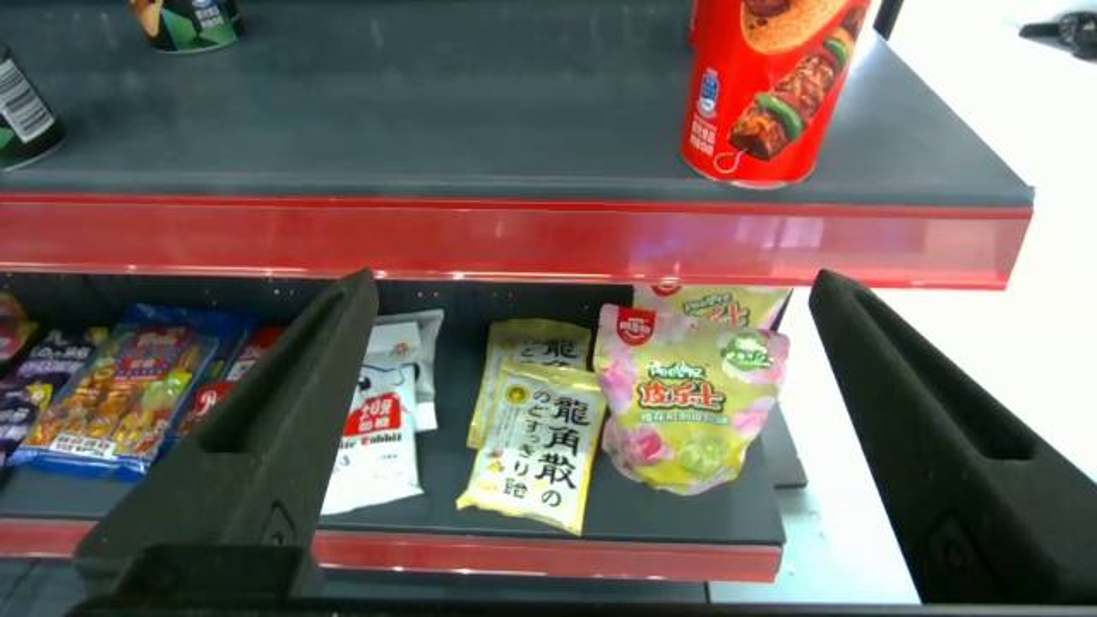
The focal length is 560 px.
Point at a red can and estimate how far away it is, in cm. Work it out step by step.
Pixel: (767, 86)
Edges: (690, 84), (837, 95)
Size in the image = sqrt((837 - 690)^2 + (95 - 84)^2) = 147 px
Physical size: about 6.2 cm
Depth = focal length * physical size / size in the image = 560 * 6.2 / 147 = 23.6 cm
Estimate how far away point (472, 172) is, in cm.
27.3
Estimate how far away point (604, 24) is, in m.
0.428
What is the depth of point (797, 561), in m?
1.072
